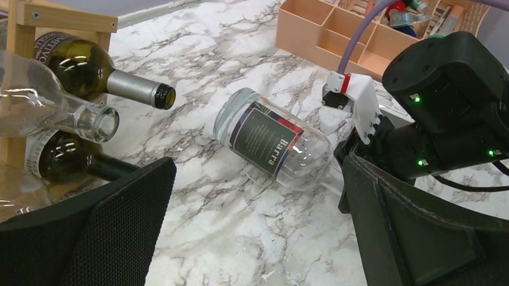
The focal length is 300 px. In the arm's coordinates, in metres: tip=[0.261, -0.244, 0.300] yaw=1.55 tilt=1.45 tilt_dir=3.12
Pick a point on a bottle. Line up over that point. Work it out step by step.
Bottle: at (271, 138)
Going straight down, the gripper lands at: (249, 257)
Offset right in the picture ≈ 0.021 m
Offset up in the picture ≈ 0.129 m
Picture right, in the arm's axes = (cos(yaw), sin(yaw)) = (cos(1.55), sin(1.55)) = (0.021, 1.000)
Picture up, in the arm's axes = (-sin(yaw), cos(yaw)) = (-1.000, 0.021)
Move = offset right × picture right + offset up × picture up = 0.021 × (0.021, 1.000) + 0.129 × (-1.000, 0.021) = (-0.129, 0.024) m
Target = tip + move = (0.261, -0.244) + (-0.129, 0.024) = (0.132, -0.220) m
Length of the move = √((-0.129)² + 0.024²) = 0.131 m
Lined up before moving (within 0.02 m)? 0.131 ≥ 0.02, so no
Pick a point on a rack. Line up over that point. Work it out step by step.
Rack: at (303, 24)
Going straight down, the gripper lands at: (249, 257)
Offset right in the picture ≈ 0.078 m
Offset up in the picture ≈ 0.361 m
Picture right, in the arm's axes = (cos(yaw), sin(yaw)) = (cos(1.55), sin(1.55)) = (0.021, 1.000)
Picture up, in the arm's axes = (-sin(yaw), cos(yaw)) = (-1.000, 0.021)
Move = offset right × picture right + offset up × picture up = 0.078 × (0.021, 1.000) + 0.361 × (-1.000, 0.021) = (-0.359, 0.086) m
Target = tip + move = (0.261, -0.244) + (-0.359, 0.086) = (-0.098, -0.158) m
Length of the move = √((-0.359)² + 0.086²) = 0.369 m
Lined up before moving (within 0.02 m)? 0.369 ≥ 0.02, so no
